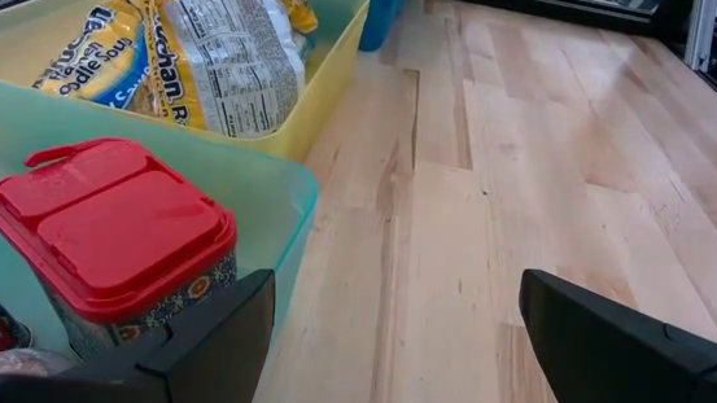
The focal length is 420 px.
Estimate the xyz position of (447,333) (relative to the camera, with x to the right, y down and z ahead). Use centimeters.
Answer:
(4.3, 6.4, 20.2)

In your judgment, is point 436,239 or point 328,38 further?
point 328,38

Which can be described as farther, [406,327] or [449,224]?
[449,224]

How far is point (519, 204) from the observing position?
0.285 metres

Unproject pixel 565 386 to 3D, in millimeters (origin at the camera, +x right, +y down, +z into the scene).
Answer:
(43, 39, 86)

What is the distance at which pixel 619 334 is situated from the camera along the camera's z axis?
70mm

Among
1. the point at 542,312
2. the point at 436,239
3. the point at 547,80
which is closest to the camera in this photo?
the point at 542,312

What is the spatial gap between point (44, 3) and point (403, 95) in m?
0.297

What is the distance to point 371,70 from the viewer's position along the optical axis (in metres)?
0.409

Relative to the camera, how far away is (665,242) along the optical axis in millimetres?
276

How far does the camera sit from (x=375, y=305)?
20.8 centimetres

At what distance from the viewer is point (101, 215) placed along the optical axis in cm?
11.8

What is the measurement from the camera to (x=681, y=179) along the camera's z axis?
0.340 meters

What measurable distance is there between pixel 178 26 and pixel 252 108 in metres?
0.049

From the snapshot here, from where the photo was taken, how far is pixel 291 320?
0.196m

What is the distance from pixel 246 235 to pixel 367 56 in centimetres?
29.2

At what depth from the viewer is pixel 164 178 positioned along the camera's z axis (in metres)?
0.135

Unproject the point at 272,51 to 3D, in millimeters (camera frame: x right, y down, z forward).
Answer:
(-46, -81, 227)

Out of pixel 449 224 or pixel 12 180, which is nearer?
pixel 12 180

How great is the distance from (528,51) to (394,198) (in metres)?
0.353

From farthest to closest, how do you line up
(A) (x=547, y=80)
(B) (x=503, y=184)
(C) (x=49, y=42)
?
(A) (x=547, y=80), (C) (x=49, y=42), (B) (x=503, y=184)

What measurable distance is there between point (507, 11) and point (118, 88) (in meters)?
0.573

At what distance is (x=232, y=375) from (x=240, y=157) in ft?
0.378
